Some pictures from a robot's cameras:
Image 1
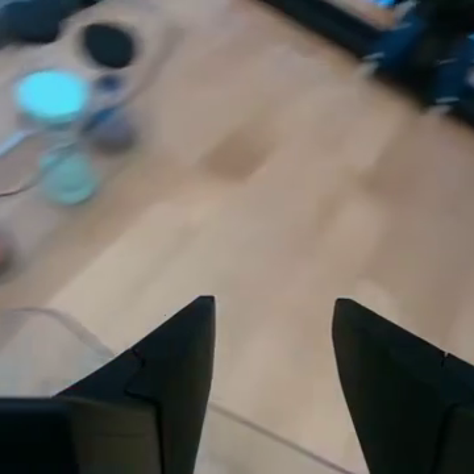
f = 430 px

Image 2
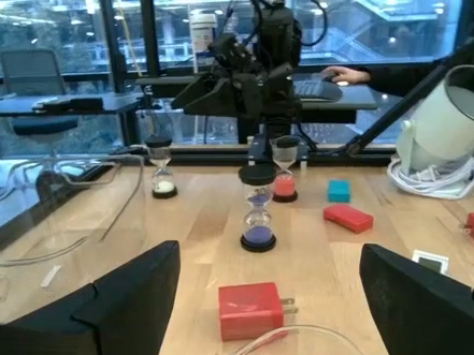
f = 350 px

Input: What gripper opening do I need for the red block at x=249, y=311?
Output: The true width of the red block at x=249, y=311 is 0.054 metres.
